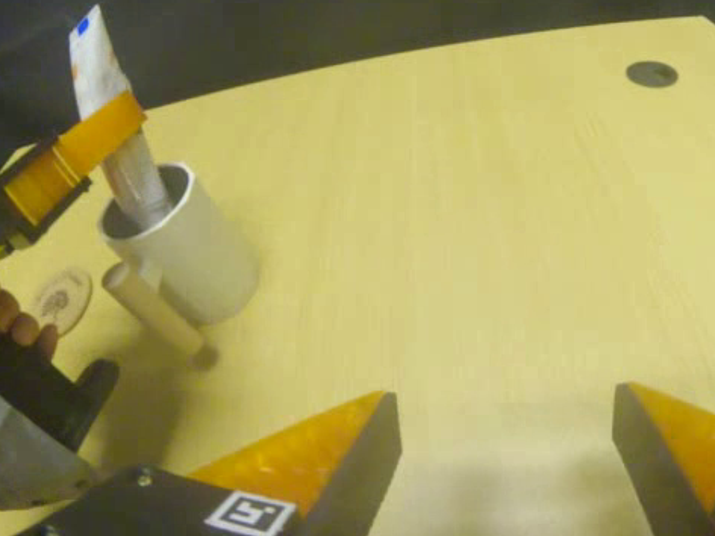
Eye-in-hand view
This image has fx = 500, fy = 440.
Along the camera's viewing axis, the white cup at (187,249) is 30.1 cm out.
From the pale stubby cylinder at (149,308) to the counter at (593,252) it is 27.9 cm.
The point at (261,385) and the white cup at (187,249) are 10.6 cm apart.
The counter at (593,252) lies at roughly 28.6 cm from the camera.
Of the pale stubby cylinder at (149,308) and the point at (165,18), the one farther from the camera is the point at (165,18).
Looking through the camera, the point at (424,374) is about 27.5 cm away.
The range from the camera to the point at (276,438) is 13.1 cm.
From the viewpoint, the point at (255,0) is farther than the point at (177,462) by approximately 26.6 cm.
